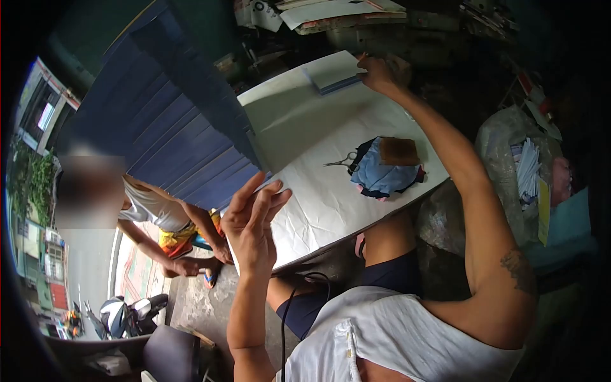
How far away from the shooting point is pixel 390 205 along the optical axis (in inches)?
15.70

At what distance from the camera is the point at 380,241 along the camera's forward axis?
18.57 inches

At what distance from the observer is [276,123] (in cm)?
53.9

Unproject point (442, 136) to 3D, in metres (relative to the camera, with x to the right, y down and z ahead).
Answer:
(0.253, -0.101, 0.282)

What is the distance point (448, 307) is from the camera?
0.168 metres

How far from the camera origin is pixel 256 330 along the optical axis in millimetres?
295

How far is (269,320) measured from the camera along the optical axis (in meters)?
0.992

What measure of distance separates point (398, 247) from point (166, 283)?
256.0 cm

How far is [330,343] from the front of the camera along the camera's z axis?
0.222m

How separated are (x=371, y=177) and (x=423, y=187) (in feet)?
0.425

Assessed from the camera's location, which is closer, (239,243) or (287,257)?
(239,243)

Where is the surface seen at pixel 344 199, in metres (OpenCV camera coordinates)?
(0.087, 0.018, 0.425)

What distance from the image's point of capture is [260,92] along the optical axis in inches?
23.26

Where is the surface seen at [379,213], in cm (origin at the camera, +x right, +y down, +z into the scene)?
(16.0, 4.9, 39.7)

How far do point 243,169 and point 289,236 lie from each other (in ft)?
0.585

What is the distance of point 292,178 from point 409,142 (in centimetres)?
29.6

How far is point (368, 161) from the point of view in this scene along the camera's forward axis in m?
0.435

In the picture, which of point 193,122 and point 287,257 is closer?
point 193,122

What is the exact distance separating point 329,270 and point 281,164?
2.708 feet

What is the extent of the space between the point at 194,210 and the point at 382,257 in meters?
0.662
